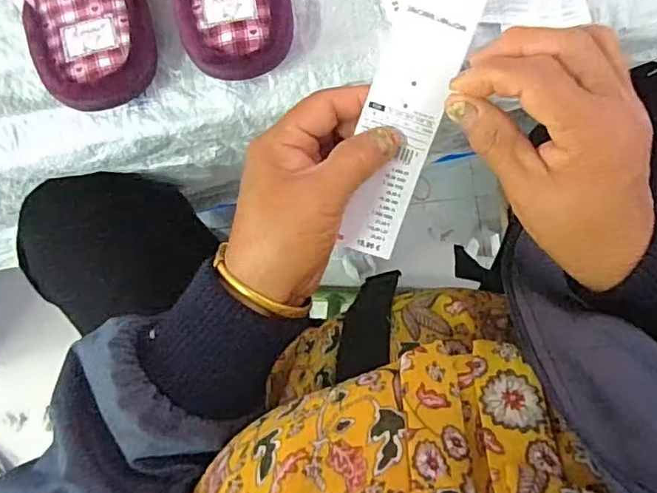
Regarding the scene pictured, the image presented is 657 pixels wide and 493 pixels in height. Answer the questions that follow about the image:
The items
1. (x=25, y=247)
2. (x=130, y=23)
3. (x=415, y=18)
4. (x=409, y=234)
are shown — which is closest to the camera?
(x=415, y=18)

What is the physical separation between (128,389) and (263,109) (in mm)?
189

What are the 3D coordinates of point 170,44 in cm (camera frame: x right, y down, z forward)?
(-10.8, -13.9, 35.5)

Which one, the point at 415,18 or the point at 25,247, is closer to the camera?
the point at 415,18

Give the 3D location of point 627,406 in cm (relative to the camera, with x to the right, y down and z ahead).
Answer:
(10.6, 5.5, 20.0)

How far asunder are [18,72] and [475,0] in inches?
12.51

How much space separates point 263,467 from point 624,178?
0.202 meters

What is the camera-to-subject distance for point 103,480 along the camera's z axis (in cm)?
28.9

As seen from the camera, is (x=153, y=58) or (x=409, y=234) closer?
(x=153, y=58)

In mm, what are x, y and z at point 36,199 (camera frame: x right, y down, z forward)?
(-246, -43, 461)

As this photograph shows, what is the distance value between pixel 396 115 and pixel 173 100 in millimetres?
161

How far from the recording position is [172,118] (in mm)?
364

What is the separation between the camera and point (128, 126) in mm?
367

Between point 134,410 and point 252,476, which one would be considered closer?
point 252,476

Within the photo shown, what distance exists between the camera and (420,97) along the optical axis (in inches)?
11.60

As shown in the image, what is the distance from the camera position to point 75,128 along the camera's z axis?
14.53 inches

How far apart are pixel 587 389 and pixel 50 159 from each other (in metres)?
0.358

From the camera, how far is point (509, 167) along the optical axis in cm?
26.7

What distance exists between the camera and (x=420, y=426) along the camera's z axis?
9.46 inches

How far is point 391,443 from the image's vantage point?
0.234 m

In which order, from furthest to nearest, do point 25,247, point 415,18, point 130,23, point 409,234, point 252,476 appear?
point 409,234, point 25,247, point 130,23, point 415,18, point 252,476

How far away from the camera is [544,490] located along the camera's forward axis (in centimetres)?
20.3

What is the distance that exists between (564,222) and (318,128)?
136 mm
